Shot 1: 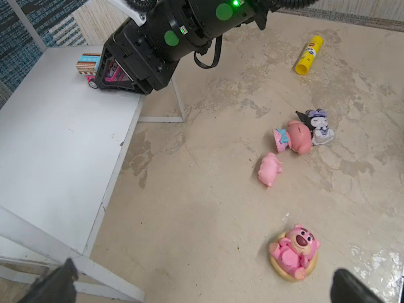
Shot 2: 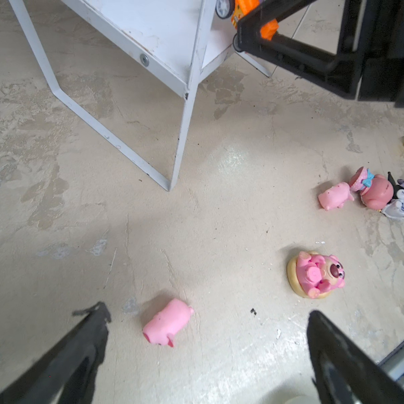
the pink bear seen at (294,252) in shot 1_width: 6 cm
